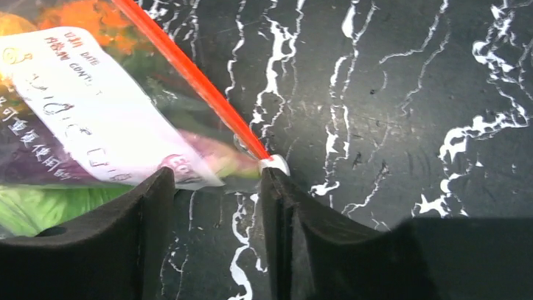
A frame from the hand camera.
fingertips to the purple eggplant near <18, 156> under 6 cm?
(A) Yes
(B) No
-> (B)
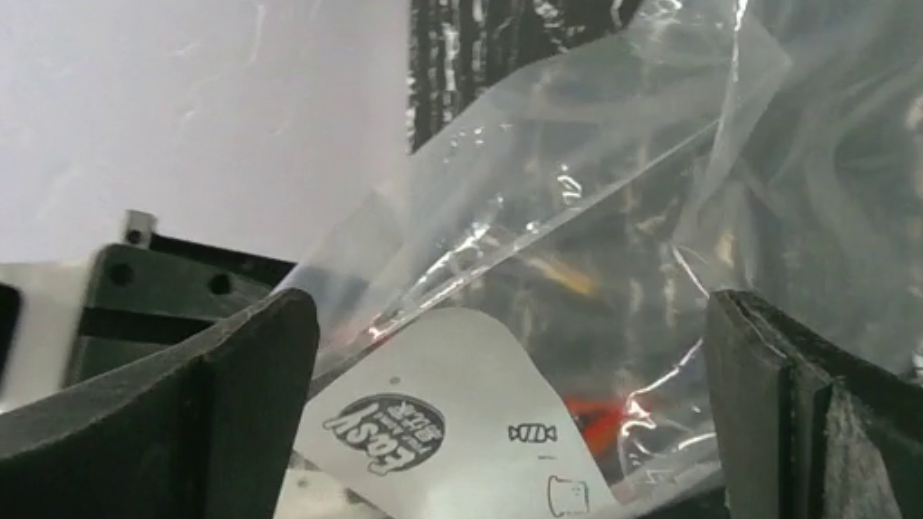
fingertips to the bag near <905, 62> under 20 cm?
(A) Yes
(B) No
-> (B)
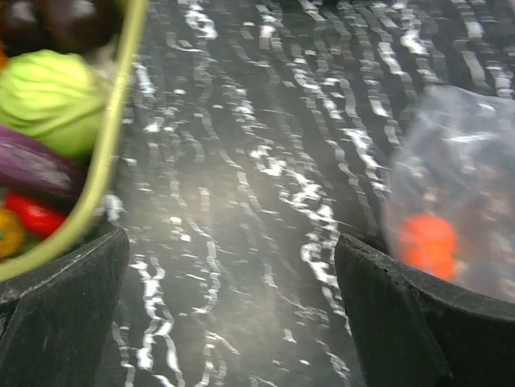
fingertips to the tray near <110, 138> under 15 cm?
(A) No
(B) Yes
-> (B)
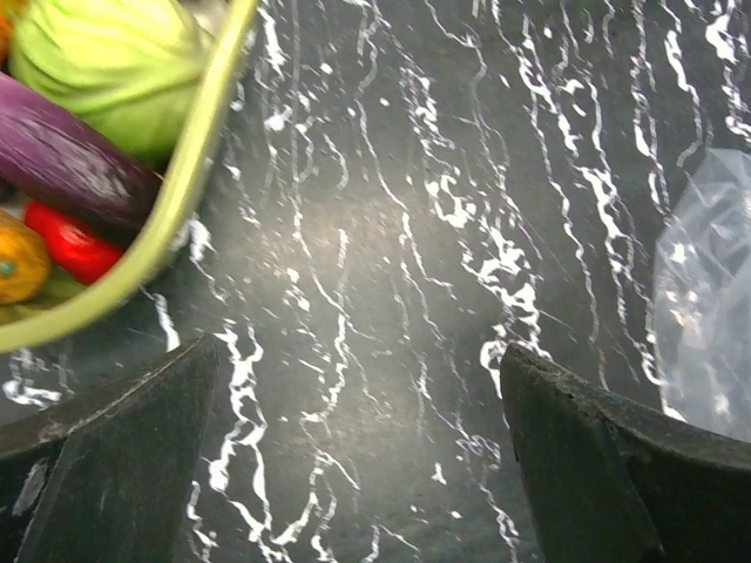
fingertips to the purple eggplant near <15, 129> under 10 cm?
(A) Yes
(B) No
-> (B)
